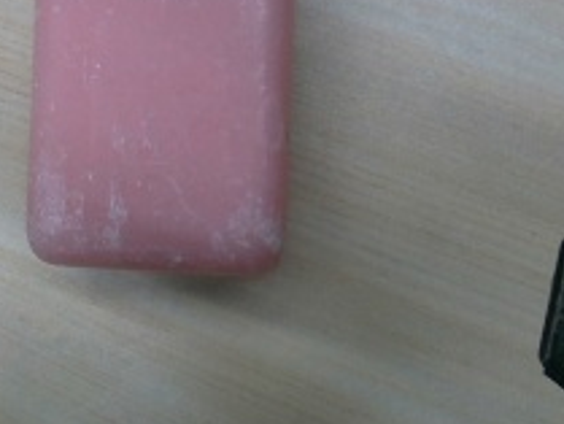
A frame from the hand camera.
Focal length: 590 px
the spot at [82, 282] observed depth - 14.2 cm
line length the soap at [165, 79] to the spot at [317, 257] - 5.7 cm
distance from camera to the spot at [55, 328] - 14.2 cm
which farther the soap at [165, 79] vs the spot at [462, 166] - the spot at [462, 166]
